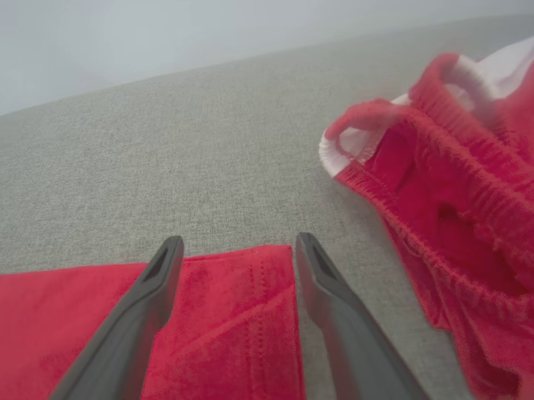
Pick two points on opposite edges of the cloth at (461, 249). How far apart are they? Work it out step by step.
Physical span ~ 11.2 cm
Edge pixels: (461, 56), (461, 365)
Span in pixels = 365 - 56 = 309 px
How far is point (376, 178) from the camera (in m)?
0.122
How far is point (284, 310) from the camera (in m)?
0.112
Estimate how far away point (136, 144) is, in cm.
22.1
